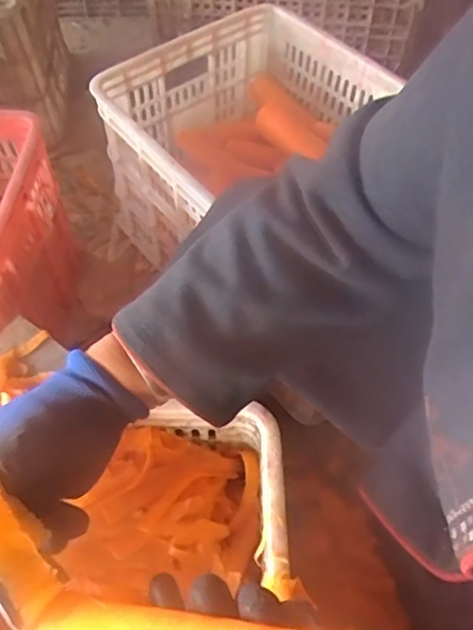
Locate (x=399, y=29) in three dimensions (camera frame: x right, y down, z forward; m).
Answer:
(0.295, -0.518, 1.030)

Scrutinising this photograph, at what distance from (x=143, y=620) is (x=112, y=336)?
171mm

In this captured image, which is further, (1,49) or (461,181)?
(1,49)

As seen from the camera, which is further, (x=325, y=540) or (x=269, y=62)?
(x=269, y=62)

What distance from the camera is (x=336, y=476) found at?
78.4 centimetres

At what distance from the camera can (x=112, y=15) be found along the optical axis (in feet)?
4.413

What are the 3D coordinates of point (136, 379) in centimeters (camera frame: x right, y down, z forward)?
(-6.5, 4.2, 36.9)

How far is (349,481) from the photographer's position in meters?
0.788

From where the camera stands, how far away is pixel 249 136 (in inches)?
35.01

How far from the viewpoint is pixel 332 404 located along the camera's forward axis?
442 mm

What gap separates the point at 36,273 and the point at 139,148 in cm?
21.7

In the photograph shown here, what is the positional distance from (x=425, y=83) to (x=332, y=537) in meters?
0.588

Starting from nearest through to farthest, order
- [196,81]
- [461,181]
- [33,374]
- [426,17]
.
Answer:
1. [461,181]
2. [33,374]
3. [196,81]
4. [426,17]

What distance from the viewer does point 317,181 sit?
1.117 feet

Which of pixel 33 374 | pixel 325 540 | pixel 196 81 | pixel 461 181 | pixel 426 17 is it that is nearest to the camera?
pixel 461 181

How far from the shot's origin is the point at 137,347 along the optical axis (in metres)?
0.364

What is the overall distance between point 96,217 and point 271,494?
0.699m

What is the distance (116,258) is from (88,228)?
0.298 ft

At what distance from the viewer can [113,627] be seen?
29.0cm

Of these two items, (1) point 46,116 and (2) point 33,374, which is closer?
(2) point 33,374

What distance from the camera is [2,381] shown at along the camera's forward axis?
0.514m

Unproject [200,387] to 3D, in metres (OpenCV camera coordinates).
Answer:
(-0.023, 0.046, 0.367)

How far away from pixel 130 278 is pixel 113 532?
0.560m
